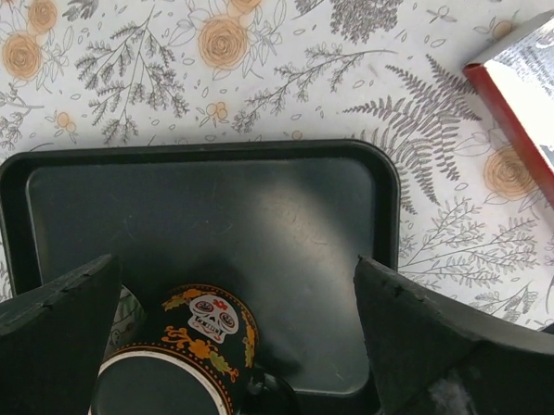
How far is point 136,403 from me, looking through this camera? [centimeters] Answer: Roughly 25.4 cm.
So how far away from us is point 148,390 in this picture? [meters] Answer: Roughly 0.251 m from the viewpoint.
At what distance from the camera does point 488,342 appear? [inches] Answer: Around 2.9 in.
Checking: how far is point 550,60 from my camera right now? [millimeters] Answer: I'd estimate 251 mm.
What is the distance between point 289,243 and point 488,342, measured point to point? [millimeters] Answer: The distance is about 265 mm.
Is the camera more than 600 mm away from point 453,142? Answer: no
